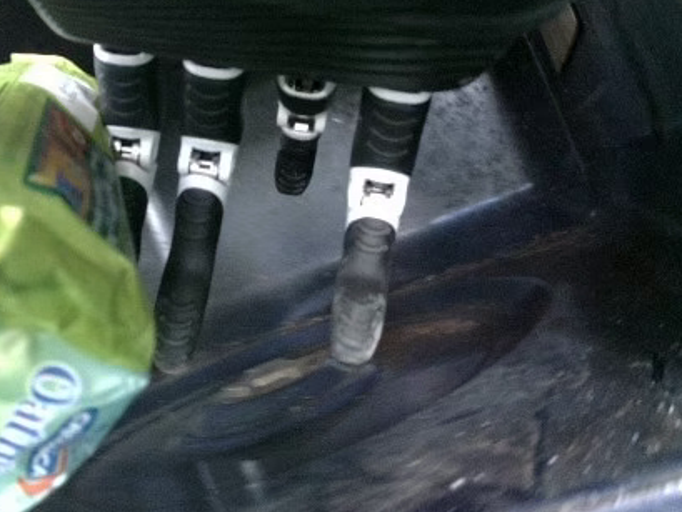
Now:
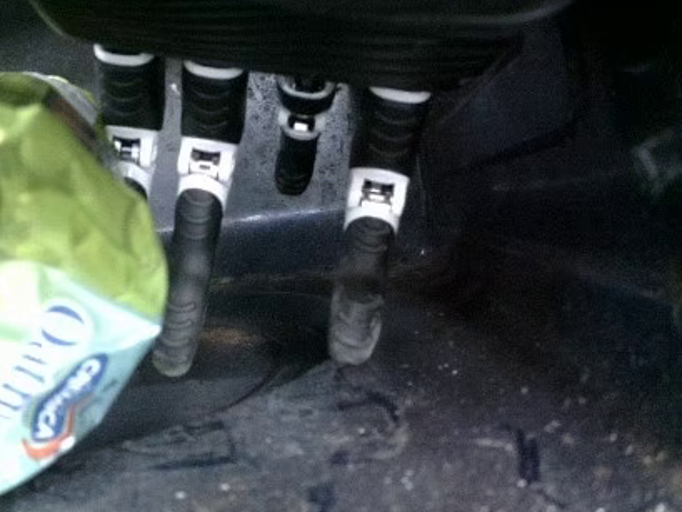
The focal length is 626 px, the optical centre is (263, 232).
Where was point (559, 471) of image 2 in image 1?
[674, 374]
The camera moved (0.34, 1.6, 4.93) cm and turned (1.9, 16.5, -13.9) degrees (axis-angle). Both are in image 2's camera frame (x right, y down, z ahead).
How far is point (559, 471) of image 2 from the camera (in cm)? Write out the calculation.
In image 1: (674, 374)
Lens distortion: too large to triangulate
Depth by eye ≈ 5.6 cm
